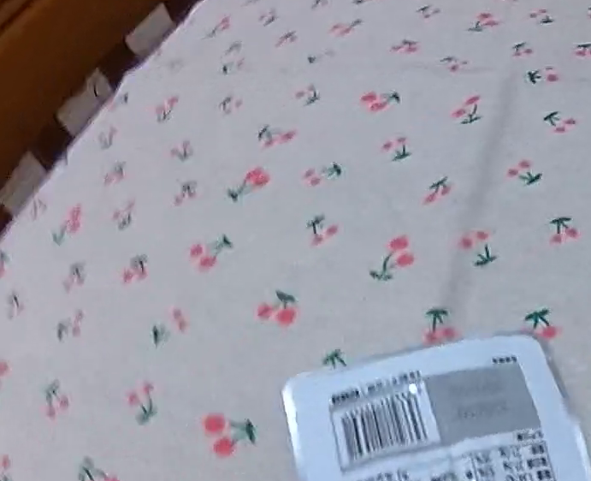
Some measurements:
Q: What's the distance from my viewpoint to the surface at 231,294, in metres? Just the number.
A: 0.222
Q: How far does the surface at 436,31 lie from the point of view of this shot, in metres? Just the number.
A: 0.301
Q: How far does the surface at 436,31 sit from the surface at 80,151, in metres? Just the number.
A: 0.187
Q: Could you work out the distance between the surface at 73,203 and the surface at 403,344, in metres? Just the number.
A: 0.179
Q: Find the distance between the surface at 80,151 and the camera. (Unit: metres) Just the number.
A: 0.318
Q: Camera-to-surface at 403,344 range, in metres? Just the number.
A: 0.188
